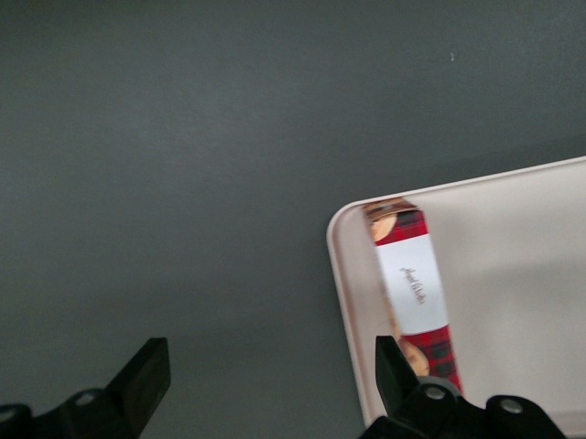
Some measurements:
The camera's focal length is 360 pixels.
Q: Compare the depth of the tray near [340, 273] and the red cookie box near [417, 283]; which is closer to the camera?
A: red cookie box
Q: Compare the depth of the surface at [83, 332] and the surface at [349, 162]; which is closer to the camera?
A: surface at [349, 162]
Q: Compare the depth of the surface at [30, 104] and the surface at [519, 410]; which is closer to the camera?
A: surface at [519, 410]
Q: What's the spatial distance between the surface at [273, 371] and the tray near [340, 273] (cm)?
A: 13.1
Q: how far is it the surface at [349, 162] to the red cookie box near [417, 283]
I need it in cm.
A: 13.1
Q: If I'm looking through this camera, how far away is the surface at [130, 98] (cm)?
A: 35.1
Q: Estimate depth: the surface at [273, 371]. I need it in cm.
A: 37.5
